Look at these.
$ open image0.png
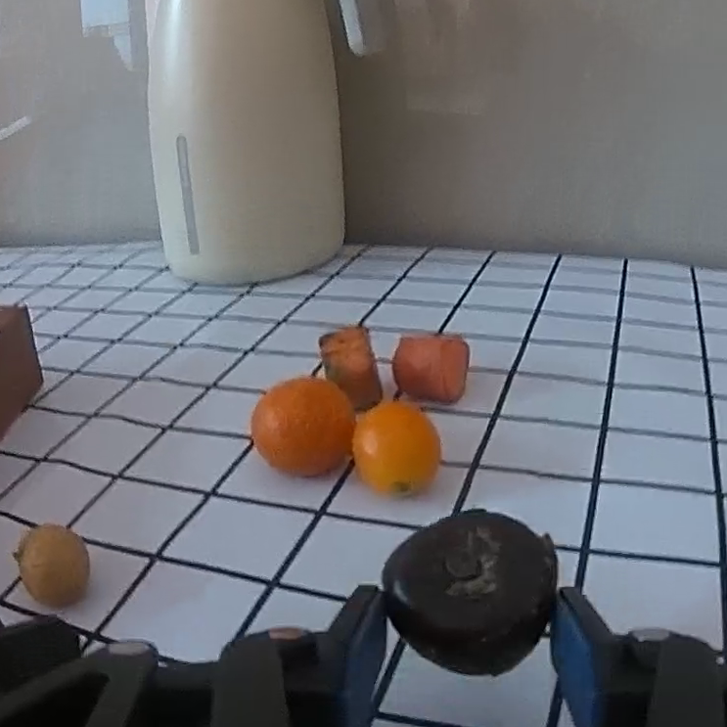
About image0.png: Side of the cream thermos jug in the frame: left.
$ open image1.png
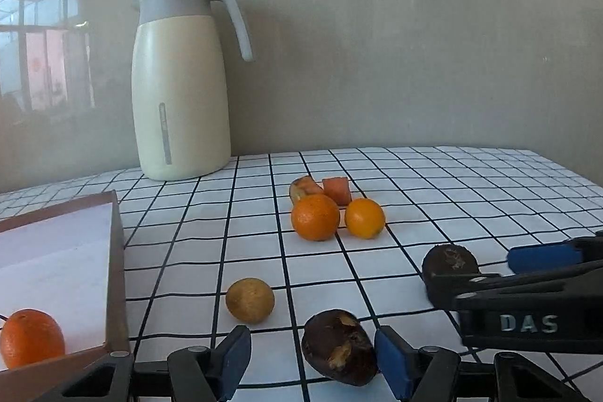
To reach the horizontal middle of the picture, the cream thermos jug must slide right.
